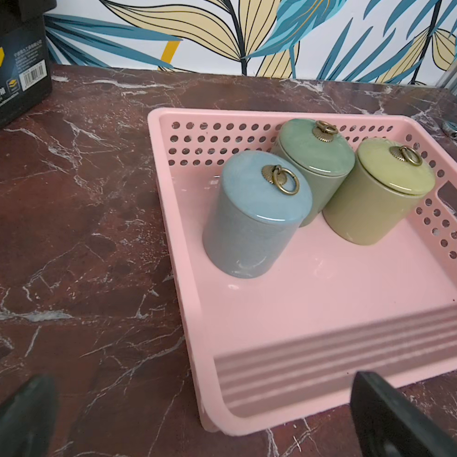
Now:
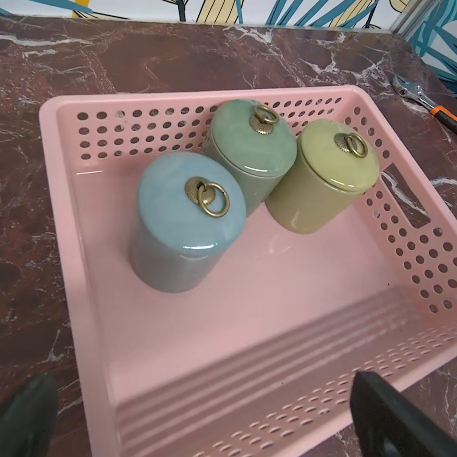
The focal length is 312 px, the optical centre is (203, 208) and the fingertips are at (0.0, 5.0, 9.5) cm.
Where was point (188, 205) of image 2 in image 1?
[264, 184]
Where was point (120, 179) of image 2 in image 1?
[197, 185]
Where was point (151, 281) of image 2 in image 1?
[223, 266]
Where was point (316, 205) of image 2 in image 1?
[374, 212]
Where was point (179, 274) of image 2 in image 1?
[252, 251]
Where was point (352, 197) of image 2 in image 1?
[411, 202]
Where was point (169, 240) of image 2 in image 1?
[248, 209]
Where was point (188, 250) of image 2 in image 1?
[264, 220]
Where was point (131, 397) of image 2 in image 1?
[222, 355]
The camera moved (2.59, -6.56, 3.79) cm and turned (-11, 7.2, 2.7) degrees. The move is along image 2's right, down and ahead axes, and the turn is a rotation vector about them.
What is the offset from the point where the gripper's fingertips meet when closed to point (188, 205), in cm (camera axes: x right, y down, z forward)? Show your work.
In image 1: (264, 184)
Lens distortion: small
With the camera's turn undone = (264, 184) rotated by (11, -7.2, -2.7) degrees = (223, 121)
Disparity in y = 121 − 205 = -84 px
Pixels from centre = 121 − 208 = -87 px
Depth = (focal length × move down − pixels from centre × move ahead) / disparity = (312 × (-6.56) − (-87) × 3.79) / (-84) = (-2046.72 − (-329.73)) / (-84) = -1716.99 / (-84) = 20.4 cm
Right of the camera = (x − centre x) × depth / focal length = (188 − 203) × 20.4 / 312 = -1.0 cm
Down from the camera = (y − centre y) × depth / focal length = (205 − 208) × 20.4 / 312 = -0.2 cm
From the fingertips = (right, down, depth) − fingertips = (-1.0, -0.2, 20.4) − (0.0, 5.0, 9.5) = (-1.0, -5.2, 10.9) cm
Would closing now pinch that exact spot? no
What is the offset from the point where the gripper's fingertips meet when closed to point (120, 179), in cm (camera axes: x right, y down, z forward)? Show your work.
In image 1: (197, 185)
Lens distortion: small
With the camera's turn undone = (197, 185) rotated by (11, -7.2, -2.7) degrees = (154, 124)
Disparity in y = 124 − 179 = -55 px
Pixels from centre = 124 − 208 = -84 px
Depth = (focal length × move down − pixels from centre × move ahead) / disparity = (312 × (-6.56) − (-84) × 3.79) / (-55) = (-2046.72 − (-318.36)) / (-55) = -1728.36 / (-55) = 31.4 cm
Right of the camera ≈ -8.3 cm
Down from the camera ≈ -2.8 cm
From the fingertips = (right, down, depth) − fingertips = (-8.3, -2.8, 31.4) − (0.0, 5.0, 9.5) = (-8.3, -7.8, 21.9) cm
Would closing now pinch that exact spot? no
